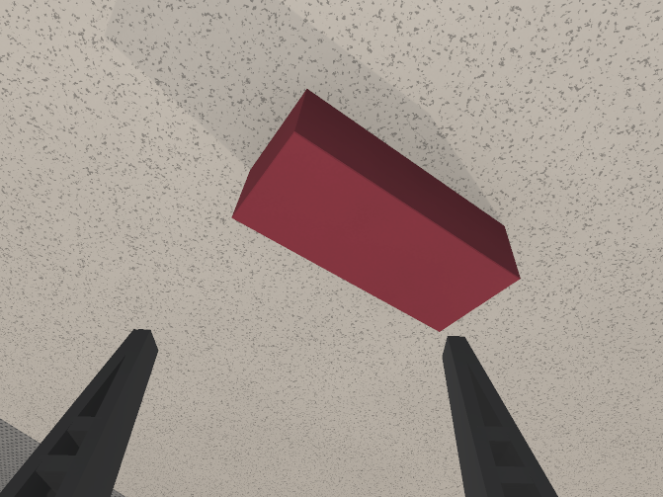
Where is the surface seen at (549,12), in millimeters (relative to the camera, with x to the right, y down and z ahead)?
(60, -64, 125)

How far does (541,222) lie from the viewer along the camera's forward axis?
0.173 metres

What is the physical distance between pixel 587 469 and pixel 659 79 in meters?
0.271

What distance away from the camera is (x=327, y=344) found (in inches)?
9.31

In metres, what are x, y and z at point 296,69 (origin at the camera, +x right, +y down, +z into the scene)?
(-0.011, -0.055, 0.141)

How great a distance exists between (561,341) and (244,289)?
0.151m

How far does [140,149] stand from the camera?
0.166m

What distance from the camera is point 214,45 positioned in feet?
0.454

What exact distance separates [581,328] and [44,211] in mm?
240

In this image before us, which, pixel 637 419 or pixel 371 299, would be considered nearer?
pixel 371 299

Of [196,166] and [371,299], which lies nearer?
[196,166]

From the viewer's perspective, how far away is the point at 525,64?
0.442 ft

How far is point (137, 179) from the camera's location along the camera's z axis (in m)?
0.175

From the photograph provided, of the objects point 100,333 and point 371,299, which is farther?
point 100,333

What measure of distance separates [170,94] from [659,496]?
400mm

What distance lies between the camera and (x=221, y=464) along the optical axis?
35.2 centimetres

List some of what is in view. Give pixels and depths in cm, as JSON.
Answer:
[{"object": "block", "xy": [373, 217], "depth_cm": 14.2}]

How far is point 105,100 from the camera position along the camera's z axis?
15.4 cm
